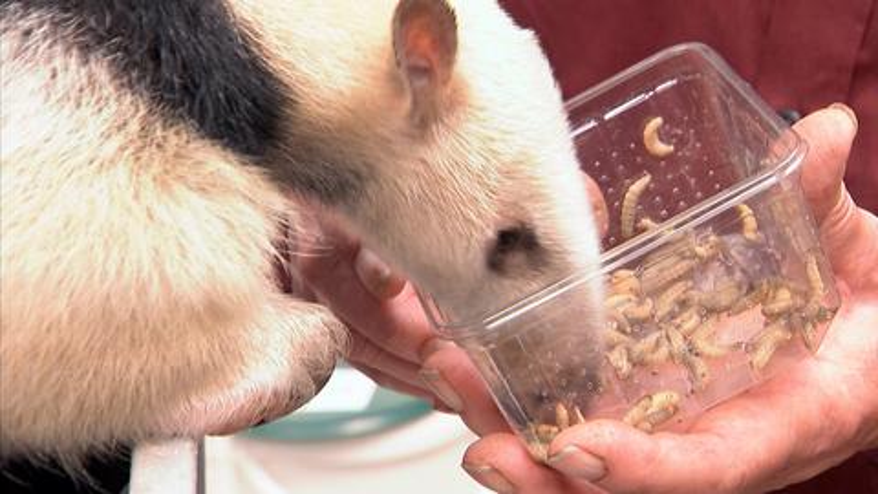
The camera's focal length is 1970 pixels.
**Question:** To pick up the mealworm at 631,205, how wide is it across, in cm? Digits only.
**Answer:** 0.5

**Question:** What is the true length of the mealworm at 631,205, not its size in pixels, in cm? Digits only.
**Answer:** 2.5

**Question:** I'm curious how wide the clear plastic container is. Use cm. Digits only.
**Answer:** 10.6

